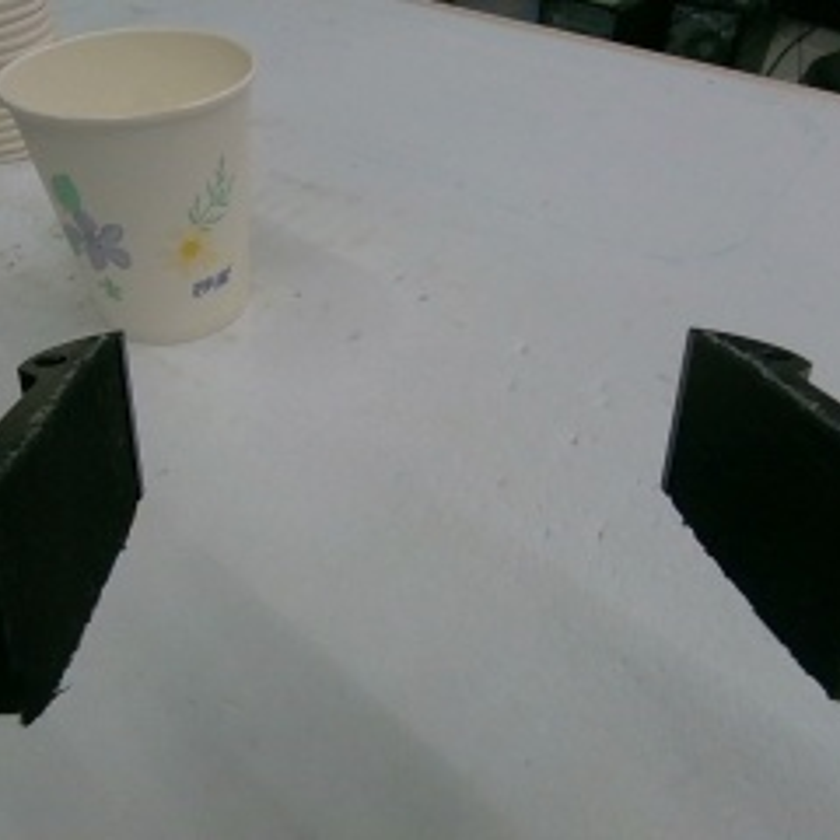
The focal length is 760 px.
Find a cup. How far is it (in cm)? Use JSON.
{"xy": [124, 96], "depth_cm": 24.2}
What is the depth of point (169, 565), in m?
0.19
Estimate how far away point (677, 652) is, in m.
0.17
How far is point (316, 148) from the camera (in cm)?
35.7
